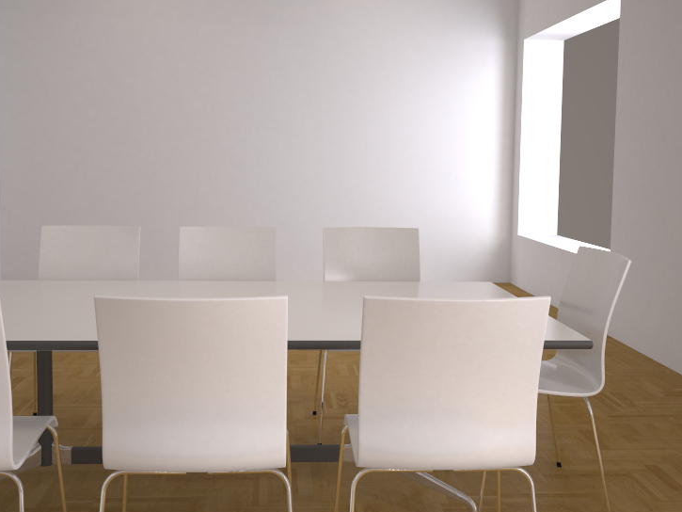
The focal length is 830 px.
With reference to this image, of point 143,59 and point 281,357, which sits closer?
point 281,357

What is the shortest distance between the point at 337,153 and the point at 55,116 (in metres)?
2.82

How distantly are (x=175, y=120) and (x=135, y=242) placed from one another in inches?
177

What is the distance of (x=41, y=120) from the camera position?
8156mm

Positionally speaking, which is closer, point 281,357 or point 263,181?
point 281,357

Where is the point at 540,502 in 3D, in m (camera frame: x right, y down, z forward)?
(0.74, 0.91, 3.15)

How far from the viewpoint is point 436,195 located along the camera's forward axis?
8.55 m

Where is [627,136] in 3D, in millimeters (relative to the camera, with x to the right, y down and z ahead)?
(1987, -826, 5805)

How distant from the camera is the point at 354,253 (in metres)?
4.10

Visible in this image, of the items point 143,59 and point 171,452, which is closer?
point 171,452

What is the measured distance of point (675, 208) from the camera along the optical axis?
512 cm

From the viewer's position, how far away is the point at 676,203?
5111 millimetres

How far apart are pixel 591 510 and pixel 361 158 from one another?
5734 mm

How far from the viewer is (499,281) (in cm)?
871

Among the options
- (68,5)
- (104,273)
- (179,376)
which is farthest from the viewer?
(68,5)

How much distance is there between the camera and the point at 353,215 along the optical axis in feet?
27.9

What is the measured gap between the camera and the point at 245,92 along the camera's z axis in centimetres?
828

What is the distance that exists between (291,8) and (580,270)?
18.7 feet

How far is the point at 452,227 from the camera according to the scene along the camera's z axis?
339 inches

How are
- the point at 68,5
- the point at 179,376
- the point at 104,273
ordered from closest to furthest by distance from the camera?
the point at 179,376 → the point at 104,273 → the point at 68,5

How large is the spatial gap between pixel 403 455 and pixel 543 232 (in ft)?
21.6

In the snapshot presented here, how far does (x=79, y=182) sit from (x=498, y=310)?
6920 mm

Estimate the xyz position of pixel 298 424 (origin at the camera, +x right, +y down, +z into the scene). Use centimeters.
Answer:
(-20, 80, 401)
